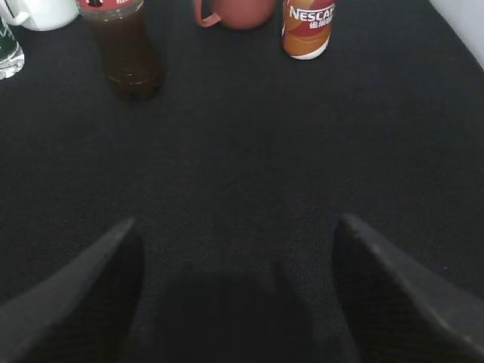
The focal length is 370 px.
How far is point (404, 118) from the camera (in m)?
0.332
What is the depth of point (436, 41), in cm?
39.2
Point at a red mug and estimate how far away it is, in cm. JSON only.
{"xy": [236, 13], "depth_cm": 39.7}
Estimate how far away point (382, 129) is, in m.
0.325
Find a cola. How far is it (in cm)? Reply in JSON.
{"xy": [125, 52], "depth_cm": 31.3}
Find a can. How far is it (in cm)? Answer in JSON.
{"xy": [308, 29], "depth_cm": 35.4}
